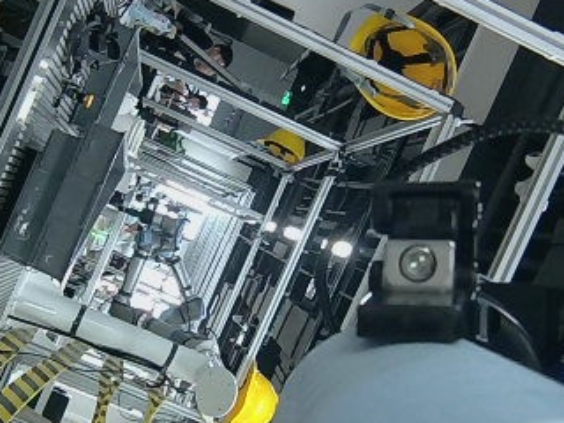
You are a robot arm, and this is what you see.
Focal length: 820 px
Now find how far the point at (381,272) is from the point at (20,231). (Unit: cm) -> Approximately 193.3 cm.
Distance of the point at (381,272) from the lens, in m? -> Estimated at 0.214 m.
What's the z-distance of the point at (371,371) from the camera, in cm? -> Close to 17.5 cm.
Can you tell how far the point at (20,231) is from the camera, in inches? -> Estimated at 79.6 in.
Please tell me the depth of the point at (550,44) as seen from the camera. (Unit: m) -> 1.430 m, roughly.
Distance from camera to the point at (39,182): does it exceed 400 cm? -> no
